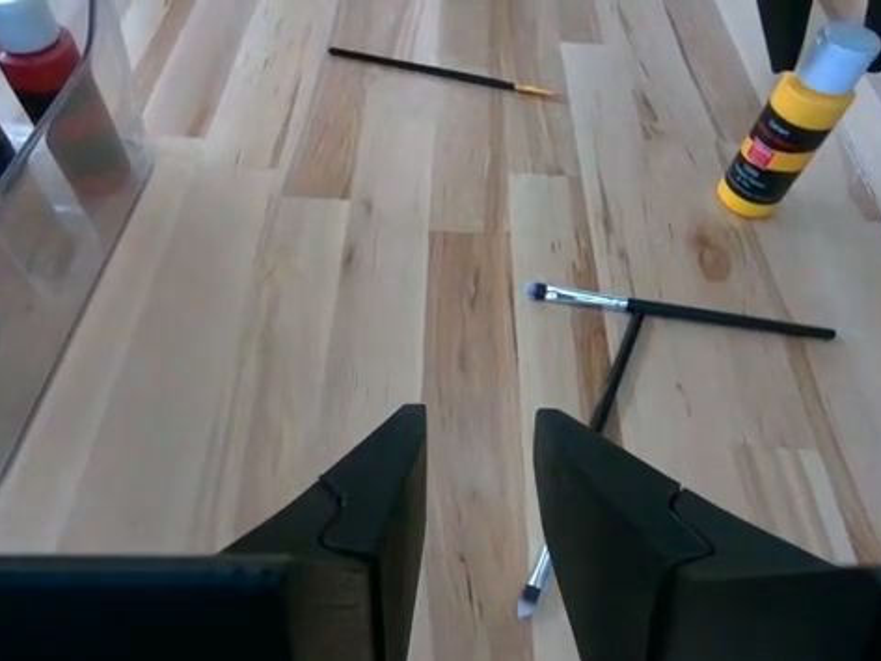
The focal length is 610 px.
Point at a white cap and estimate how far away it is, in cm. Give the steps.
Location: (848, 47)
Edges: (814, 45), (865, 73)
Size in the image = √((865 − 814)² + (73 − 45)²) = 58 px
Physical size ≈ 2.5 cm
Depth = focal length × physical size / size in the image = 610 × 2.5 / 58 = 26.3 cm
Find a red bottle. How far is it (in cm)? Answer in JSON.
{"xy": [38, 54], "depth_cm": 26.1}
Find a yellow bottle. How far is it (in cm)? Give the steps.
Location: (811, 101)
Edges: (771, 98), (825, 138)
Size in the image = √((825 − 771)² + (138 − 98)²) = 67 px
Physical size ≈ 3.3 cm
Depth = focal length × physical size / size in the image = 610 × 3.3 / 67 = 30.0 cm
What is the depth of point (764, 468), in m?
0.257
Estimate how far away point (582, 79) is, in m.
0.409
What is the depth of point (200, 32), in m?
0.415
